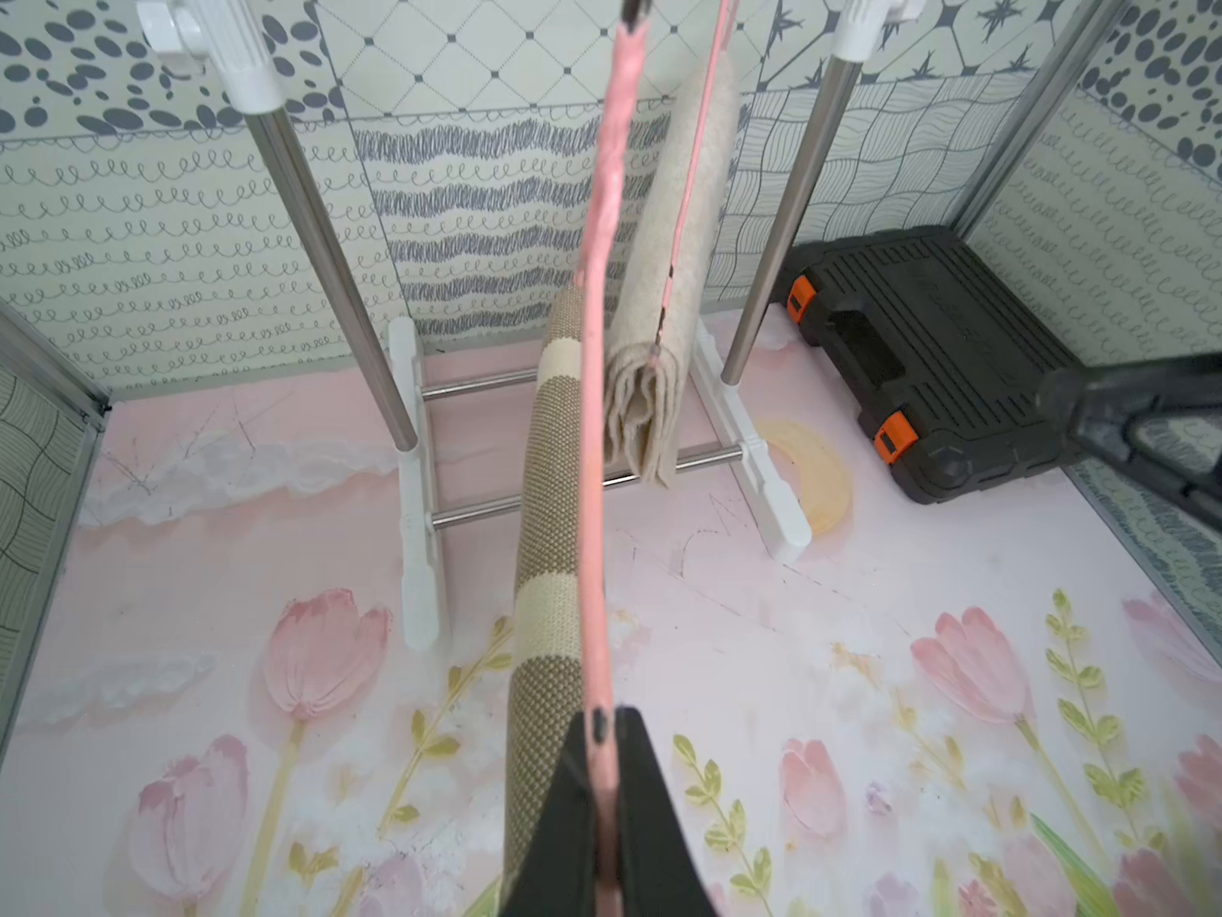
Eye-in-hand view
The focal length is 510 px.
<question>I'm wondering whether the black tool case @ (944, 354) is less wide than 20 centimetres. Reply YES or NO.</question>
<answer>NO</answer>
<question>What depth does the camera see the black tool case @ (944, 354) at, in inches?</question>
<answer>About 24.5 inches</answer>
